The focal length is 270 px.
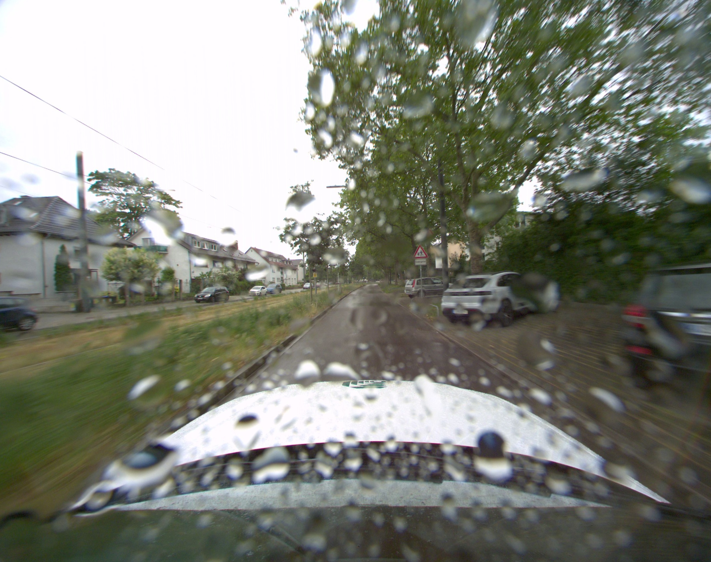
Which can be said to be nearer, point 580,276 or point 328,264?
point 580,276

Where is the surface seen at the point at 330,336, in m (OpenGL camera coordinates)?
(-0.84, -1.56, -7.45)

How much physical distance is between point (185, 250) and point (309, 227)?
3090 cm

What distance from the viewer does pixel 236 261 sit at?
50.5 m

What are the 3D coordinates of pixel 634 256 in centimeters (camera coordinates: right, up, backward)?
(953, 77, -924)

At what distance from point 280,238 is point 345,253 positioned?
21486mm

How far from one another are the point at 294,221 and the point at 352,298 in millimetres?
9845

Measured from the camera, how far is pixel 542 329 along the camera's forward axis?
7.00 metres

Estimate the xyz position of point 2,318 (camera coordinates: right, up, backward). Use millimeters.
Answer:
(-15240, -1639, -11325)

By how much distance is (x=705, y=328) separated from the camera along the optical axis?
2.68m

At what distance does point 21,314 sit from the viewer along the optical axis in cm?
1201

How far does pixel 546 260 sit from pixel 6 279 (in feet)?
133

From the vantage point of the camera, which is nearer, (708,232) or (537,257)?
(708,232)

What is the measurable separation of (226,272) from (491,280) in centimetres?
3660

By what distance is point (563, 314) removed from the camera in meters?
8.89

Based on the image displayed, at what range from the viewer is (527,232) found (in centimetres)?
1353

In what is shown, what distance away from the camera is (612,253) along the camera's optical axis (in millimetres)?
10106

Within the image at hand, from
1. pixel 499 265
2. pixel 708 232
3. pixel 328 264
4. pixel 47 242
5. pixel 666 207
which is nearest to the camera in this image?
pixel 708 232

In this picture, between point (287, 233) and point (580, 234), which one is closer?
point (580, 234)

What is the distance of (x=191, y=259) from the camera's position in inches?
1489

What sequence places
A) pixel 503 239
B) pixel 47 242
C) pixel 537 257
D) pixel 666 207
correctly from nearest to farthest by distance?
pixel 666 207
pixel 537 257
pixel 503 239
pixel 47 242

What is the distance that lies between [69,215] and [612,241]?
42.2 meters

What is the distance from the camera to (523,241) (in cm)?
1470
